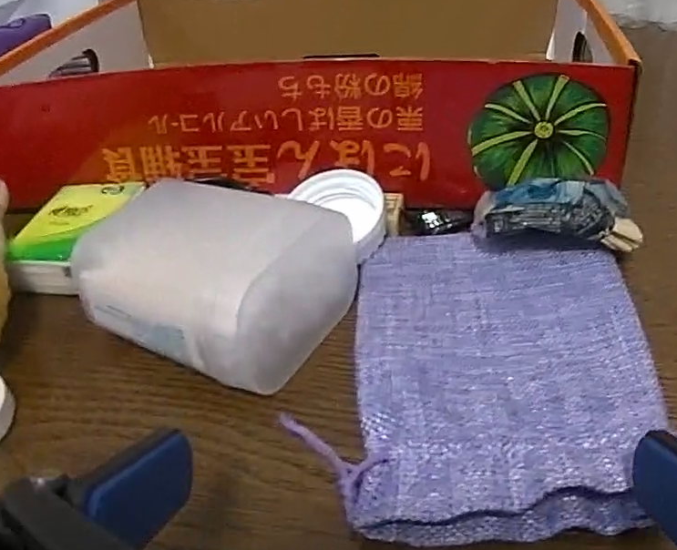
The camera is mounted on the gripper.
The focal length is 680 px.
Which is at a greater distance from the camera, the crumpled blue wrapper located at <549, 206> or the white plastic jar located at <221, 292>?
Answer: The crumpled blue wrapper is more distant.
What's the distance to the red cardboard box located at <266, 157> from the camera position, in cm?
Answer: Somewhere near 29.4 cm.
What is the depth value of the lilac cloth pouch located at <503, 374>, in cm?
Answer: Roughly 20.2 cm.
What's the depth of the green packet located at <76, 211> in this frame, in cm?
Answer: Looks like 28.9 cm.
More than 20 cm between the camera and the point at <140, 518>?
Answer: nope
